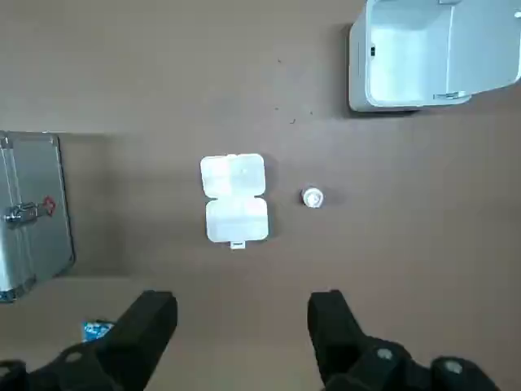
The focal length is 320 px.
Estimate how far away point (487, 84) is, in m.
0.385
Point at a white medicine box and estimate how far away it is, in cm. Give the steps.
Location: (234, 178)
Endpoints: (231, 154), (239, 248)
Span in the image = √((239 - 231)² + (248 - 154)²) = 94 px
Real span ≈ 16.3 cm
Distance = focal length · real span / span in the image = 320 · 16.3 / 94 = 55.5 cm
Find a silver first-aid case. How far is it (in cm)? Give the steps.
Location: (37, 252)
Endpoints: (37, 133), (37, 283)
Span in the image = 283 - 133 = 150 px
Real span ≈ 24.0 cm
Distance = focal length · real span / span in the image = 320 · 24.0 / 150 = 51.2 cm
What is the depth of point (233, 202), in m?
0.564
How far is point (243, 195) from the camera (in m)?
0.561
